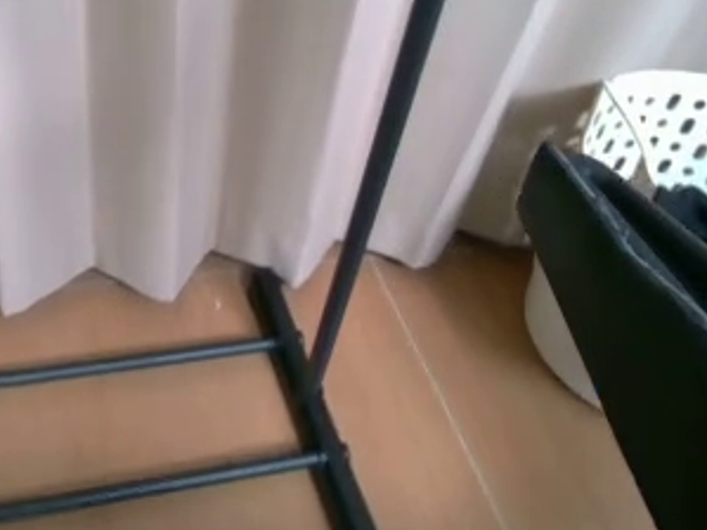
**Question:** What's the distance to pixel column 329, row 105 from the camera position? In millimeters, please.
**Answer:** ~853 millimeters.

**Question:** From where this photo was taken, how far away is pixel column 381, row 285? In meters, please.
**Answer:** ~1.160 meters.

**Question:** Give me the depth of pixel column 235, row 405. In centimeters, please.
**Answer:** ~95.5 centimeters.

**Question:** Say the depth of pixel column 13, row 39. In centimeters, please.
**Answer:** ~66.0 centimeters.

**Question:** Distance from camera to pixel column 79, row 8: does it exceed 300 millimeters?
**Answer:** Yes.

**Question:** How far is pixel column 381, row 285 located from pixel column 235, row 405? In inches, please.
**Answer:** ~12.2 inches.

